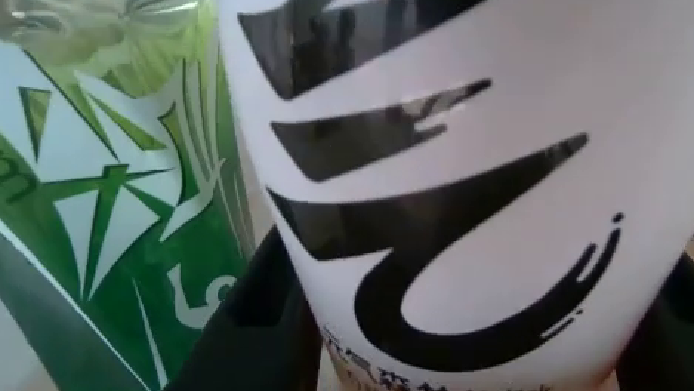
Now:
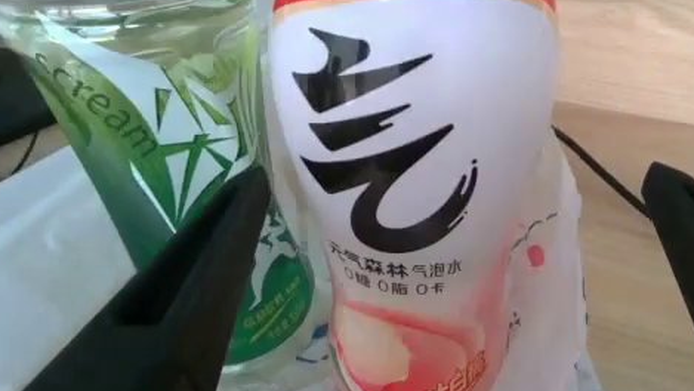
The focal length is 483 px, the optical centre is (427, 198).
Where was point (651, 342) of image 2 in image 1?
out of view
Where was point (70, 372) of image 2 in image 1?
on the gripper
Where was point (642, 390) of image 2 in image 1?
out of view
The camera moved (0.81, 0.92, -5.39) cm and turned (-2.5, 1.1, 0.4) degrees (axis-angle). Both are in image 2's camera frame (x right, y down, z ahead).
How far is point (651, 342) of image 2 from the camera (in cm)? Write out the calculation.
Match in image 1: out of view, so can't triangulate
Depth by eye ≈ 21.5 cm
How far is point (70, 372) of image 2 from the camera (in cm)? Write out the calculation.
Match in image 1: it moves with the camera, so can't triangulate
Depth by eye ≈ 6.4 cm
